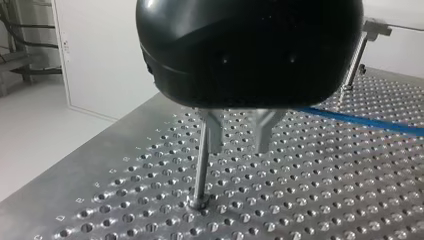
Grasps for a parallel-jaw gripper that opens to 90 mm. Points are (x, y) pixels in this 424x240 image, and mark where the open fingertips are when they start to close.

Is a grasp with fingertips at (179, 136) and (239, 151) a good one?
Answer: Yes

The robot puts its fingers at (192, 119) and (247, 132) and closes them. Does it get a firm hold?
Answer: No

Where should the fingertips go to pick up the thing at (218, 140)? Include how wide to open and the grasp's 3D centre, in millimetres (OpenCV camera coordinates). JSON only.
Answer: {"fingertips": [[184, 141], [234, 147]], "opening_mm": 36, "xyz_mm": [-4, 13, 222]}

